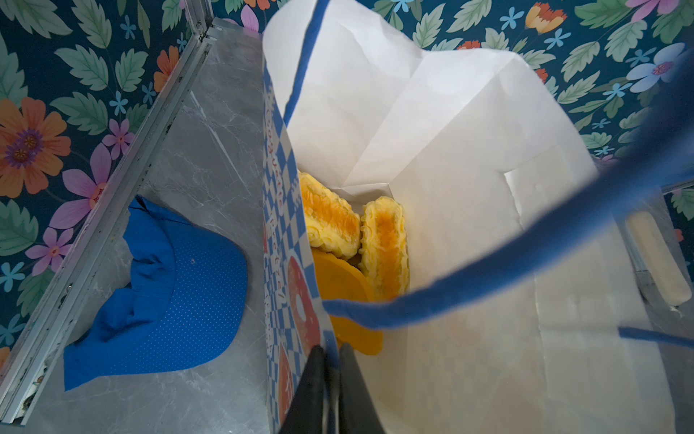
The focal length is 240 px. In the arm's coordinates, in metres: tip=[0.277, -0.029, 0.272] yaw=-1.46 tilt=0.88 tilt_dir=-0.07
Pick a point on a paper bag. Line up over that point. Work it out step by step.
Paper bag: at (431, 131)
Going straight down, the gripper lands at: (290, 336)
Error right in the picture ~ 0.109 m
Error up in the picture ~ 0.172 m
Picture right, in the arm's axes = (cos(yaw), sin(yaw)) = (cos(-1.46), sin(-1.46)) = (0.111, -0.994)
Picture up, in the arm's axes = (-sin(yaw), cos(yaw)) = (0.994, 0.111)
Move = error right * picture right + error up * picture up = 0.109 * (0.111, -0.994) + 0.172 * (0.994, 0.111) = (0.183, -0.089) m
New position = tip + move = (0.277, -0.029) + (0.183, -0.089) = (0.460, -0.118) m
Length of the move = sqrt(0.183**2 + (-0.089)**2) = 0.203 m
Lined up to begin with (within 0.02 m)? 0.203 >= 0.02, so no
